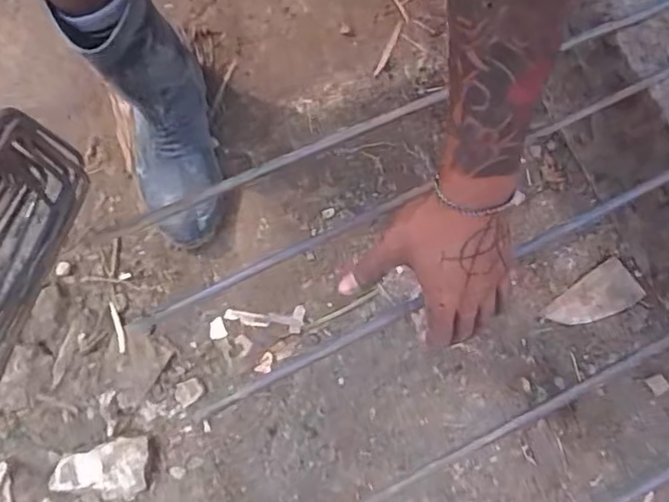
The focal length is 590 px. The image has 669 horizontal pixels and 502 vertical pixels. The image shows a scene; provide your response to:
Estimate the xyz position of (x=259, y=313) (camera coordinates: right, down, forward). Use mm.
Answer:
(-88, 75, 739)

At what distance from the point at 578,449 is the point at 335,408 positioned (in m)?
0.290

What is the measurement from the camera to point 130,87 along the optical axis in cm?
62.4

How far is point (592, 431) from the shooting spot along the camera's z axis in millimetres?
672

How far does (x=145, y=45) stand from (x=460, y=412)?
1.709 feet

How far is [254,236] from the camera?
29.51 inches

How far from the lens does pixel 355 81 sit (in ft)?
2.596

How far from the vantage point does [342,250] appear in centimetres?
74.8

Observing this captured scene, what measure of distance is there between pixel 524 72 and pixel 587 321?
1.592 ft

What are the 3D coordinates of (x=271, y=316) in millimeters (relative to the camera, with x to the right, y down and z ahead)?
(-73, 78, 737)

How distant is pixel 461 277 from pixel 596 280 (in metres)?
0.389

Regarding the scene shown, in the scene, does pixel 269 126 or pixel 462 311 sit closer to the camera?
pixel 462 311

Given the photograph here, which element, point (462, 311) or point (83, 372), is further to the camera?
point (83, 372)

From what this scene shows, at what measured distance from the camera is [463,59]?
0.308 meters

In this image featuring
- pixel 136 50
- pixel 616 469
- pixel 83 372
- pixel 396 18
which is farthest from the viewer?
pixel 396 18

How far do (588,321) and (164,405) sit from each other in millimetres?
514

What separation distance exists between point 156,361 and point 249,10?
479 mm

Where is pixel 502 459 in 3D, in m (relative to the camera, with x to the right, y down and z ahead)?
(0.195, 0.240, 0.672)

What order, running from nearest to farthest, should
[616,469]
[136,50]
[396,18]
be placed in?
[136,50] < [616,469] < [396,18]

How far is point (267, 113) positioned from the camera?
78.7 centimetres

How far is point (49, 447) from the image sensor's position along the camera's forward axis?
716 mm

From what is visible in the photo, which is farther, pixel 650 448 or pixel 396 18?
pixel 396 18

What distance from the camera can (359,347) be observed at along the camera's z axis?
0.716 m
